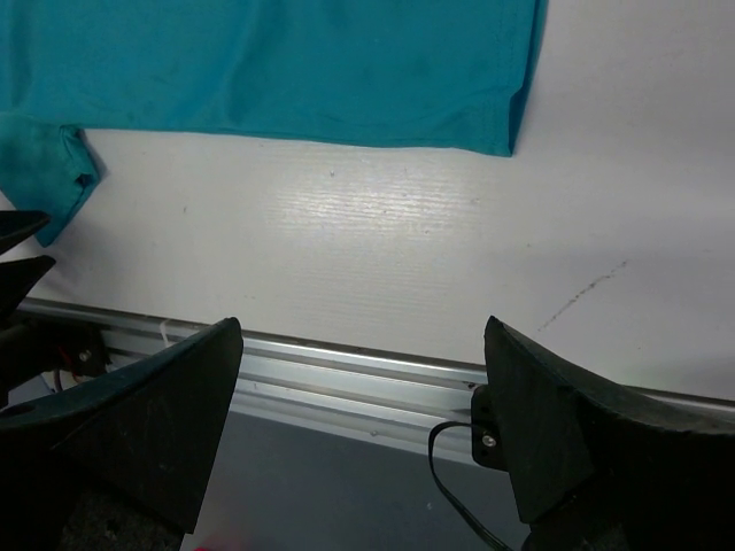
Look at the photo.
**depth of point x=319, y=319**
Approximately 0.367 metres

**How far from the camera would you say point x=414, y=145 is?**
Approximately 0.278 metres

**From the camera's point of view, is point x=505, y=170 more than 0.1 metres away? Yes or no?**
Yes

